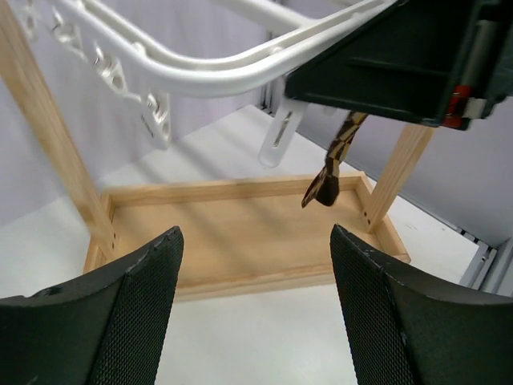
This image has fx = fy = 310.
Which way to the white clip at <291, 110> from the tool tip, left or right? Format: JSON
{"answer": "right"}
How far back from the lens is the white clip at <291, 110>? Use m. Format: JSON
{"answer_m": 0.189}
